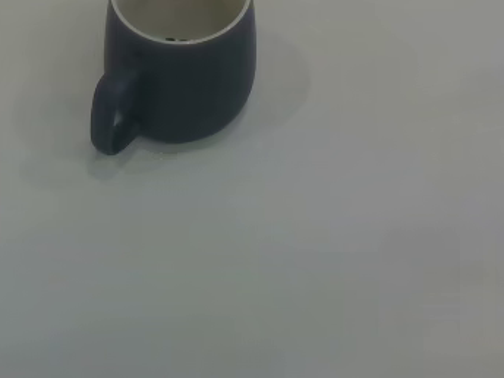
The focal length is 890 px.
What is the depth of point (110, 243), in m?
0.54
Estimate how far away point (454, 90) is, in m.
0.58
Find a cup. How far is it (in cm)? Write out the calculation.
Location: (179, 50)
Edge pixels: (104, 58), (255, 58)
Apparent size = 255 - 104 = 151 px
Real size ≈ 9.1 cm
Distance from the camera = focal length * real size / apparent size = 890 * 9.1 / 151 = 53.6 cm
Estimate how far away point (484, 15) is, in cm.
60.9
